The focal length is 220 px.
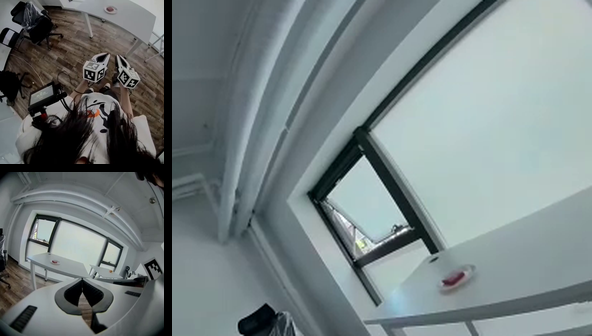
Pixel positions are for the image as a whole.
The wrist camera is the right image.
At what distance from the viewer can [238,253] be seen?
83.40 inches

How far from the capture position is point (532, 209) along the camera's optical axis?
1120 millimetres

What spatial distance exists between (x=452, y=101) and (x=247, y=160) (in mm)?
1477

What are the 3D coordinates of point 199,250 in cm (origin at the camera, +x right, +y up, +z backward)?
(-209.5, -79.8, -185.8)

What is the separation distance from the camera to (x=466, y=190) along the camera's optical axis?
1343mm

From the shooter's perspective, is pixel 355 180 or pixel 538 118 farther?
pixel 355 180

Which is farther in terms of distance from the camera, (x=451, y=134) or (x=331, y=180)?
(x=331, y=180)

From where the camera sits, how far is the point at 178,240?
5.782 ft

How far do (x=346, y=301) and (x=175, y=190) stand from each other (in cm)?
228.2

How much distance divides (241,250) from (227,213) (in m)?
0.76

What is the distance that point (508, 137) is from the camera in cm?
117.5

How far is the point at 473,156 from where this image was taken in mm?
1300

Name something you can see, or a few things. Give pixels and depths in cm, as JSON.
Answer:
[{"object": "plate", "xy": [456, 280], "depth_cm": 61.6}]

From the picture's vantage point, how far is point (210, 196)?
201.3 cm

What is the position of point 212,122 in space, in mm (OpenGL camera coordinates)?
(-1994, 685, -2289)

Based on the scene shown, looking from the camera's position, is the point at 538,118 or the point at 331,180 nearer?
the point at 538,118

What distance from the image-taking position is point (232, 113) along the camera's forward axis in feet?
6.06

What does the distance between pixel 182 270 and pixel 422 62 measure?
2922mm
